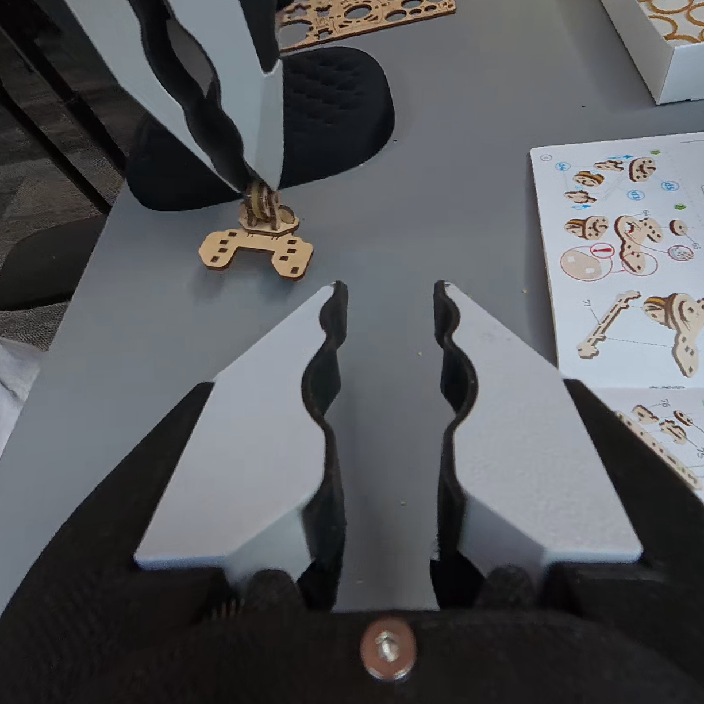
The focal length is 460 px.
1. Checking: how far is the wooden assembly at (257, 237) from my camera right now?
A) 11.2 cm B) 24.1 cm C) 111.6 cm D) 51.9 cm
B)
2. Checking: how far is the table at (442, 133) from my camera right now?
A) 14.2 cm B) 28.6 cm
B)
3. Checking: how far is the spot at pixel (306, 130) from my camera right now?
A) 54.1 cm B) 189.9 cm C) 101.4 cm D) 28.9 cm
D)
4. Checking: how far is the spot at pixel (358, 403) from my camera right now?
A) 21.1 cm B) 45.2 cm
A)
